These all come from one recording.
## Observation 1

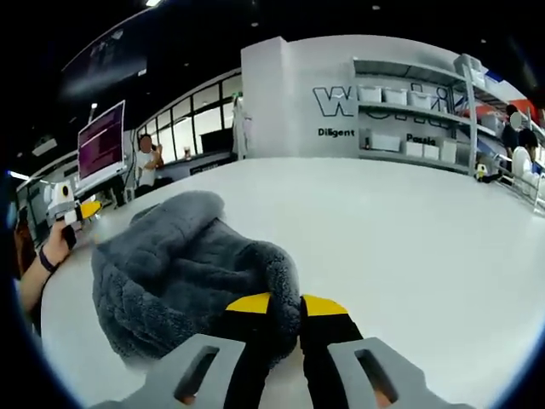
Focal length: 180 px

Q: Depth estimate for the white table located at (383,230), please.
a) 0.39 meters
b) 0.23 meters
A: b)
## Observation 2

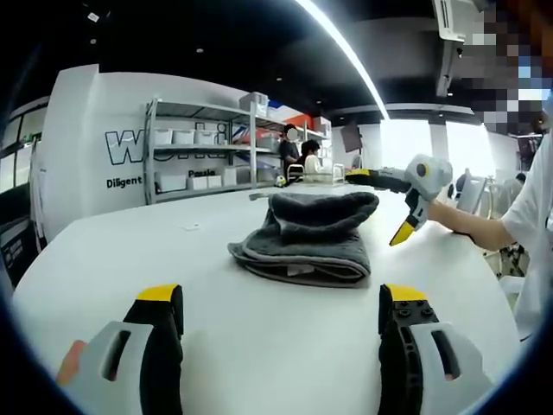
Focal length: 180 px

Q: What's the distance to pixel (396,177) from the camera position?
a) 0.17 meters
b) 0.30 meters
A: b)
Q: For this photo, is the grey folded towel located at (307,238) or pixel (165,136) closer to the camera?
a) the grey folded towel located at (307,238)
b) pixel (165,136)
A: a)
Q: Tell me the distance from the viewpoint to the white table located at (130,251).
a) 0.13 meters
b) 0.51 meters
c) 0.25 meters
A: c)
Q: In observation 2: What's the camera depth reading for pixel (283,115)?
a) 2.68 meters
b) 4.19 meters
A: b)
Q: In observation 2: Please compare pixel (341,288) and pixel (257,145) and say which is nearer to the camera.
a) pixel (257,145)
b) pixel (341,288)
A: b)
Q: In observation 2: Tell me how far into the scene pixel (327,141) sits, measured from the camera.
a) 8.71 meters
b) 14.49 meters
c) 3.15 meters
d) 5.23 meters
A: d)
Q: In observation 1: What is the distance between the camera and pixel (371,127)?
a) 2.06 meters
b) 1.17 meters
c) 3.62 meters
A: a)
